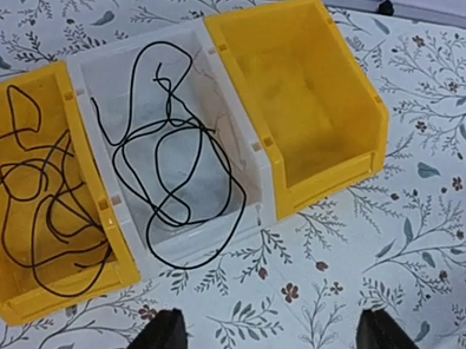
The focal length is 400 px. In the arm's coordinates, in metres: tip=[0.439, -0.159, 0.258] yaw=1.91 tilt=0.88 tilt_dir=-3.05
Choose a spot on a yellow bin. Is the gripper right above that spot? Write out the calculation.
Yellow bin: at (317, 116)
Spot straight below the gripper: (189, 297)
Gap right in the picture ≈ 0.122 m
Gap up in the picture ≈ 0.182 m
Picture right, in the arm's axes = (cos(yaw), sin(yaw)) = (cos(1.91), sin(1.91)) = (-0.333, 0.943)
Picture up, in the arm's axes = (-sin(yaw), cos(yaw)) = (-0.943, -0.333)
Move = gap right * picture right + gap up * picture up = 0.122 * (-0.333, 0.943) + 0.182 * (-0.943, -0.333) = (-0.212, 0.054) m
New position = tip + move = (0.439, -0.159) + (-0.212, 0.054) = (0.227, -0.105) m
Distance to move = sqrt((-0.212)^2 + 0.054^2) = 0.219 m
Lined up (within 0.02 m)? 0.219 >= 0.02, so no
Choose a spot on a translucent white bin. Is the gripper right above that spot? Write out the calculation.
Translucent white bin: at (100, 71)
Spot straight below the gripper: (189, 297)
Gap right in the picture ≈ -0.091 m
Gap up in the picture ≈ 0.175 m
Picture right, in the arm's axes = (cos(yaw), sin(yaw)) = (cos(1.91), sin(1.91)) = (-0.333, 0.943)
Picture up, in the arm's axes = (-sin(yaw), cos(yaw)) = (-0.943, -0.333)
Move = gap right * picture right + gap up * picture up = -0.091 * (-0.333, 0.943) + 0.175 * (-0.943, -0.333) = (-0.135, -0.144) m
New position = tip + move = (0.439, -0.159) + (-0.135, -0.144) = (0.304, -0.303) m
Distance to move = sqrt((-0.135)^2 + (-0.144)^2) = 0.197 m
Lined up (within 0.02 m)? 0.197 >= 0.02, so no
